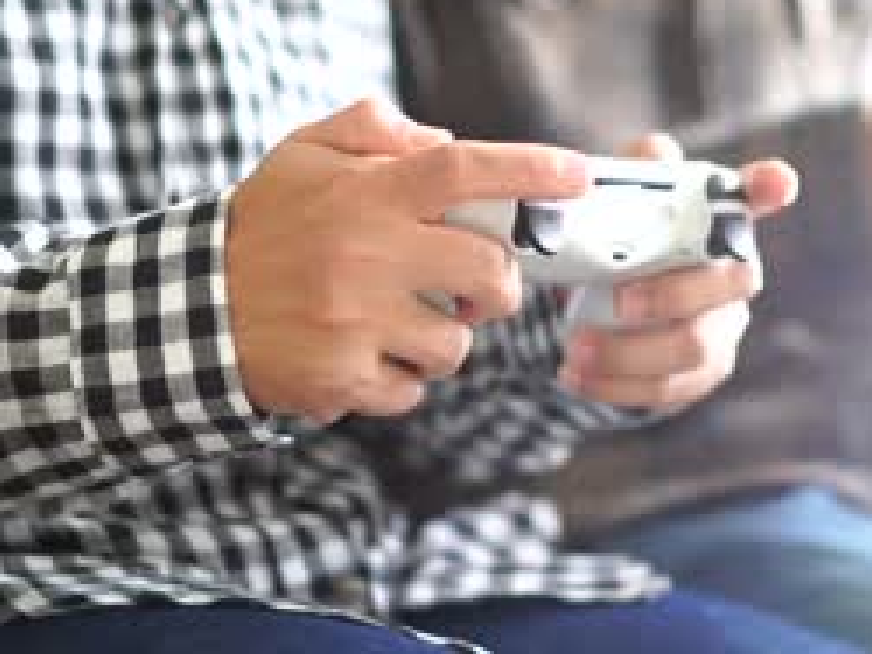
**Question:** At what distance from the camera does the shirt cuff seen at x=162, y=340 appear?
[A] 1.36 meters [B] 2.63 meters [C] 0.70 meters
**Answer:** A

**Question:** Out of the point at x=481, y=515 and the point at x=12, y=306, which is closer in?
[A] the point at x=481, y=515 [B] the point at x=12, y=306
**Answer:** B

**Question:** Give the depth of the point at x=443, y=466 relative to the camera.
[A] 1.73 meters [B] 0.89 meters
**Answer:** A

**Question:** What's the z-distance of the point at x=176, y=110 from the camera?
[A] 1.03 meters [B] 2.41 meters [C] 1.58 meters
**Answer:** C

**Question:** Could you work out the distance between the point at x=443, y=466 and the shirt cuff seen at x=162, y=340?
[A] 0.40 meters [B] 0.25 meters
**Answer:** A

